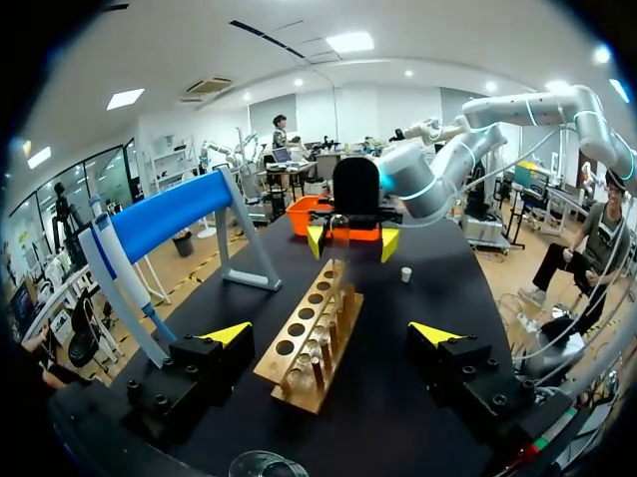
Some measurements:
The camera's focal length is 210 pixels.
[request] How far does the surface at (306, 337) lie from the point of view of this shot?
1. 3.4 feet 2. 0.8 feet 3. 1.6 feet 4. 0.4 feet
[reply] 2.
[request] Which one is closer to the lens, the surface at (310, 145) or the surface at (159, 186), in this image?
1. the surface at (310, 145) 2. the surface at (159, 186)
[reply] 2.
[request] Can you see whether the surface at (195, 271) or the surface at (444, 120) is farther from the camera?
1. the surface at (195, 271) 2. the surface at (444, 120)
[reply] 2.
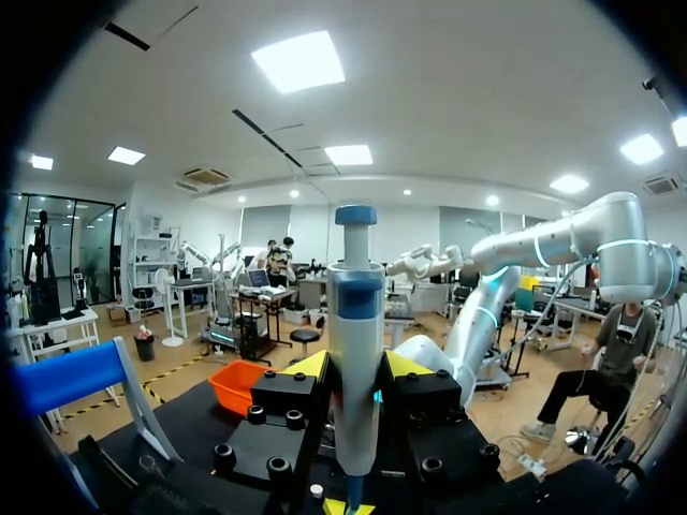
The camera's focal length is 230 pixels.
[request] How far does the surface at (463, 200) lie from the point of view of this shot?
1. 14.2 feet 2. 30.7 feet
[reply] 1.
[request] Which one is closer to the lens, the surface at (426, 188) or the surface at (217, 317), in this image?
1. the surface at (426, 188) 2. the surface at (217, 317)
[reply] 2.
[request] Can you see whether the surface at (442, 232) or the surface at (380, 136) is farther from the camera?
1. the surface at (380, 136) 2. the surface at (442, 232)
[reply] 2.
